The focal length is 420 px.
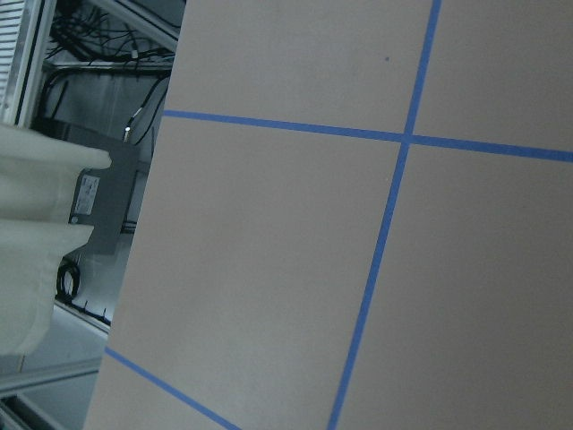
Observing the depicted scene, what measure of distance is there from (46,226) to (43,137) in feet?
0.734

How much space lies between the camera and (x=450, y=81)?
1.467ft

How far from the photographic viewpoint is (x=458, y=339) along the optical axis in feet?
1.364

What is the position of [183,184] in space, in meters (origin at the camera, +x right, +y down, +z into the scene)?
(-0.156, -0.048, 0.628)

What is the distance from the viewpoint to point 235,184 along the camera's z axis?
580mm

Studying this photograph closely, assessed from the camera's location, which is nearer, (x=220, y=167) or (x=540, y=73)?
(x=540, y=73)

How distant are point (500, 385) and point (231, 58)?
0.528 meters

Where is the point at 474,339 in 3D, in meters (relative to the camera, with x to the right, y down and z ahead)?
(0.185, 0.121, 0.409)

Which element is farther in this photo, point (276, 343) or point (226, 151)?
point (226, 151)

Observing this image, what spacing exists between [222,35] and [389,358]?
1.646 feet

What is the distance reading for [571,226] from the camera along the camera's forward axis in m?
0.379

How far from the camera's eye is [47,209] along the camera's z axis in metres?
1.138

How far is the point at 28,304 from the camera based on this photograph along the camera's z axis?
44.93 inches

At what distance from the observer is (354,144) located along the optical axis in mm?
496

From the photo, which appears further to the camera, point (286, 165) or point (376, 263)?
point (286, 165)

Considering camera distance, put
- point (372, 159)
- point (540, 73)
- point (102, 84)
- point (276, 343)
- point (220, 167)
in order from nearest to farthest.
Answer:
point (540, 73) < point (372, 159) < point (276, 343) < point (220, 167) < point (102, 84)

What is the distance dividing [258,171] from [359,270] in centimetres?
19.3

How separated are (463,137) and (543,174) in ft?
0.273

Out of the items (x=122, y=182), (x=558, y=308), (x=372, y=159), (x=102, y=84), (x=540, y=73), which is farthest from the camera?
(x=102, y=84)

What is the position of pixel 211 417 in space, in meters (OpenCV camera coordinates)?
(-0.100, 0.269, 0.555)

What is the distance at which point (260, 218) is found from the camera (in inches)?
21.75

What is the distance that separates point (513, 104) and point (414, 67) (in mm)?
113

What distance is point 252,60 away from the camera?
0.587 m
